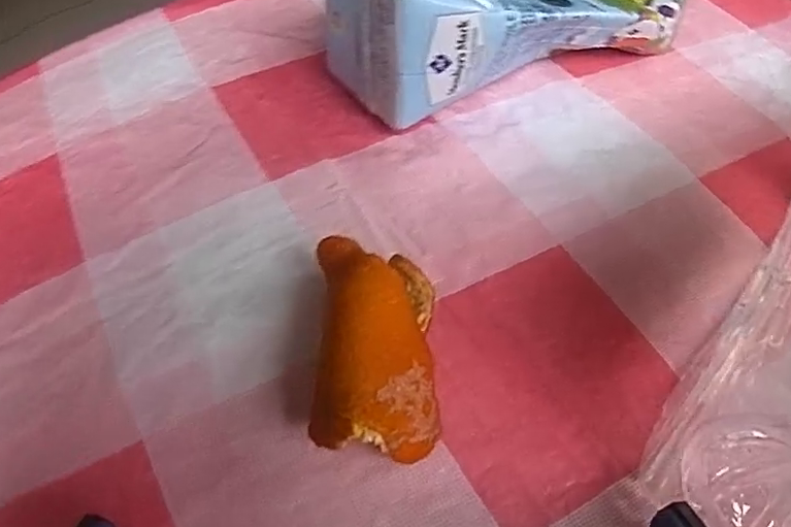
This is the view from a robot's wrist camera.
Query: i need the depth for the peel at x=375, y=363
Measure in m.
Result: 0.11m, roughly.
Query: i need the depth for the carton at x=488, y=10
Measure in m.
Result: 0.14m, roughly.
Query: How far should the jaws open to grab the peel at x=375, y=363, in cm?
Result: I'd estimate 2cm.
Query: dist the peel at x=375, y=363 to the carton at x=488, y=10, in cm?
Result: Looks like 9cm.
